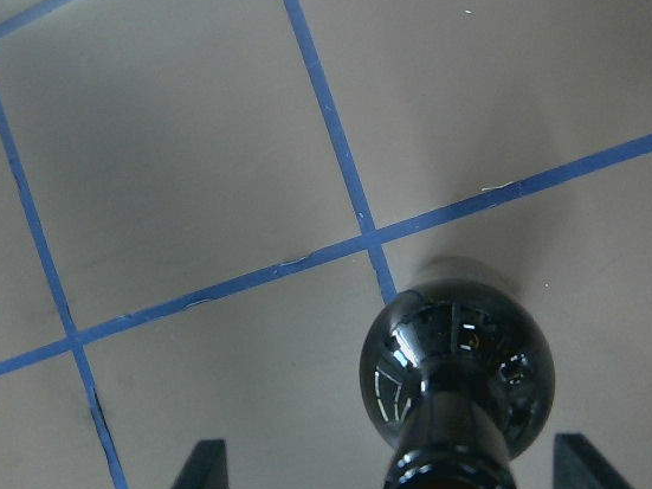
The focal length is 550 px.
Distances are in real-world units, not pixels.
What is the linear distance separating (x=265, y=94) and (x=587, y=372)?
0.274 m

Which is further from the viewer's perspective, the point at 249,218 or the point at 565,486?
the point at 249,218

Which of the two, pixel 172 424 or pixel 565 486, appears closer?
pixel 565 486

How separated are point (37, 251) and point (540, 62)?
1.250ft

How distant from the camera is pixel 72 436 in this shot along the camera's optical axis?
0.428m

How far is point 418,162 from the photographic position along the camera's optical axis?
1.143ft

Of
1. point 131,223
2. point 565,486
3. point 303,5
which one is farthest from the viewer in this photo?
point 131,223

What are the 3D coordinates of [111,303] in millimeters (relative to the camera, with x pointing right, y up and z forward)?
(-158, -44, 412)

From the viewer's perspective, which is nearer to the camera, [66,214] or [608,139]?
[608,139]

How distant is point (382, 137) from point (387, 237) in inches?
2.54

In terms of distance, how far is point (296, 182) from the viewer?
14.55 inches

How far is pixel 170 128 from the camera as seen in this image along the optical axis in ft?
1.280

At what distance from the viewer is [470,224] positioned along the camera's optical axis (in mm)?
343

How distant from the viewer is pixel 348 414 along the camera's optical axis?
1.220ft

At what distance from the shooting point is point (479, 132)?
1.108 feet

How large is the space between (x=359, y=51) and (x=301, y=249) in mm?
135

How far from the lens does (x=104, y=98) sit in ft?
1.318

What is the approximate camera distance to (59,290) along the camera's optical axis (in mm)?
422

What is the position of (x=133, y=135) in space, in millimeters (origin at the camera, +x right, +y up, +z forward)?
(-138, 78, 398)

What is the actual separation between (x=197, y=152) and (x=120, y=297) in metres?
0.123

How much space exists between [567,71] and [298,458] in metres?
0.308

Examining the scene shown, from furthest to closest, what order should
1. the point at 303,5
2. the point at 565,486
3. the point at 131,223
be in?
the point at 131,223
the point at 303,5
the point at 565,486

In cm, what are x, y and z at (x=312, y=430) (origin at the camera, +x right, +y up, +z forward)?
(-0.9, -12.9, 37.9)
